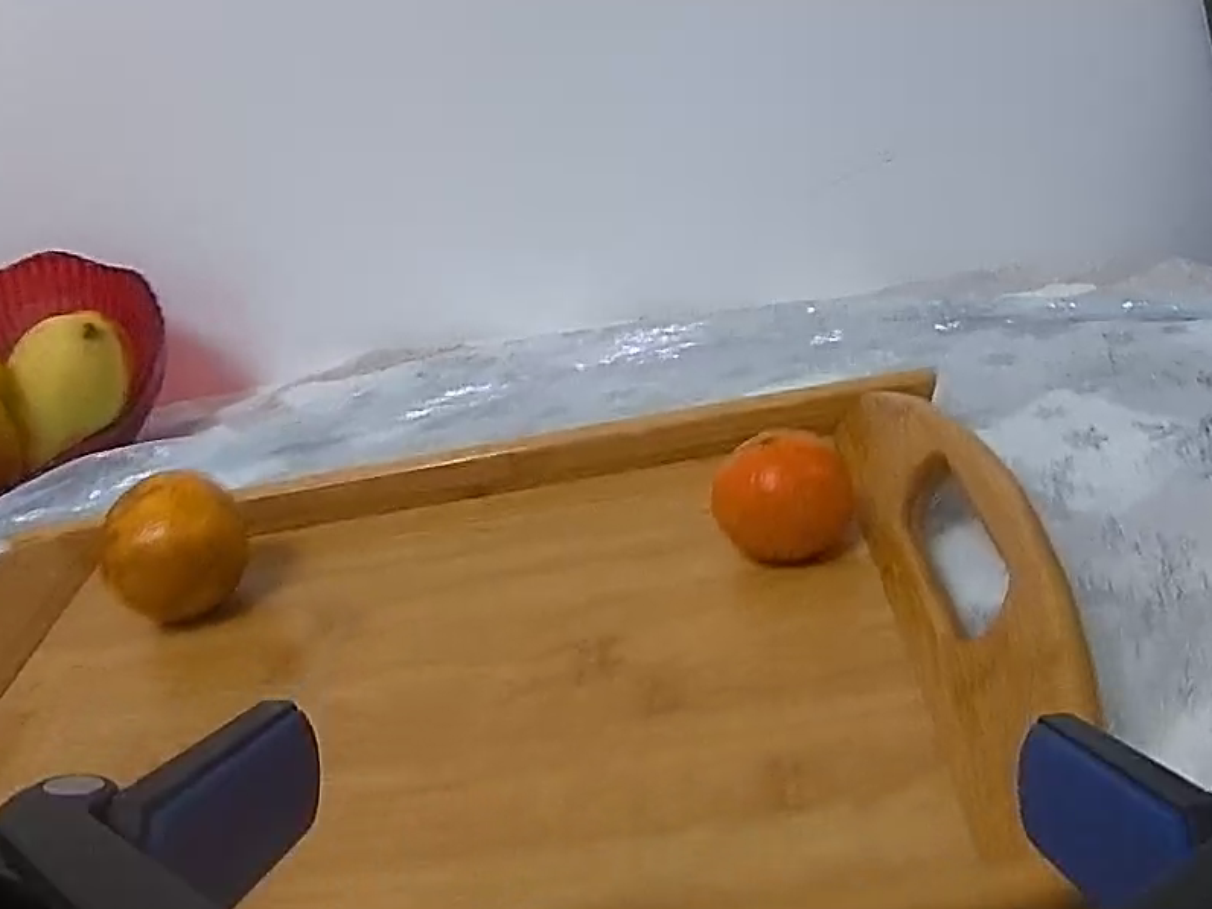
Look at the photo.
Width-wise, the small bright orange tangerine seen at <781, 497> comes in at 1.7 inches.
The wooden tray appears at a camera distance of 10.5 inches.
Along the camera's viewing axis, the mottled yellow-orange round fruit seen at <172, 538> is 13.9 inches out.
